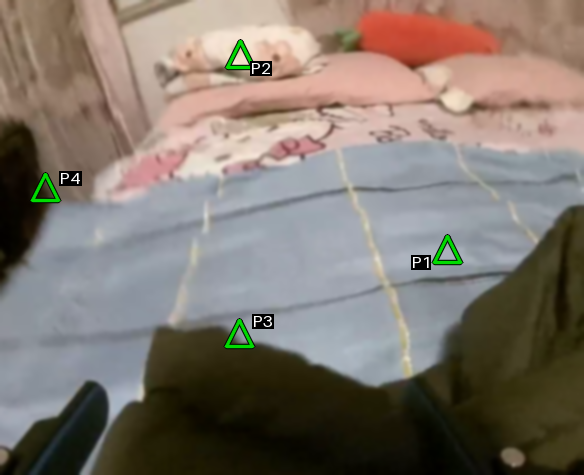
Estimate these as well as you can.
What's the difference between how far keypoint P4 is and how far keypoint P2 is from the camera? 51.2 cm
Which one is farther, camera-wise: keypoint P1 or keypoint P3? keypoint P1
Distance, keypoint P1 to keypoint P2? 67.4 cm
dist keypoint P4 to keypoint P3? 146.2 cm
